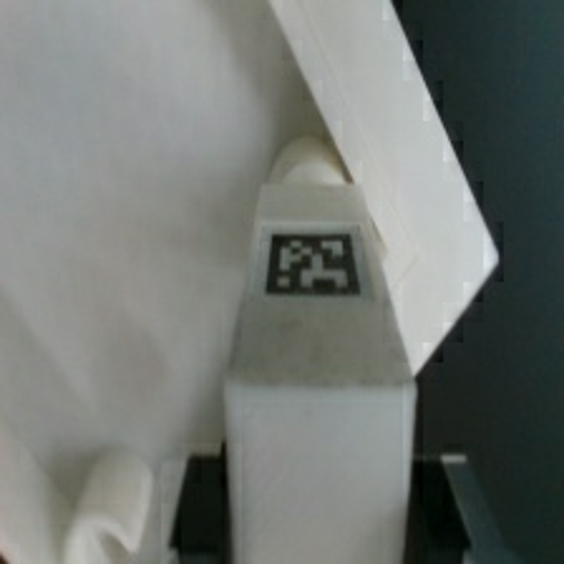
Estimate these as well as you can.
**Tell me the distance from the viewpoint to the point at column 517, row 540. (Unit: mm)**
193 millimetres

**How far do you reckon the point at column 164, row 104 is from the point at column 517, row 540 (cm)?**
19.6 centimetres

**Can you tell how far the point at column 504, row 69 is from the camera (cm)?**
15.0 centimetres

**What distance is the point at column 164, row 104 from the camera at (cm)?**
14.9 centimetres

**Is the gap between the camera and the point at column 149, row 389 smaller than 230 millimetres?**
Yes

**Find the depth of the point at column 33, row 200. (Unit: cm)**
15.7 centimetres

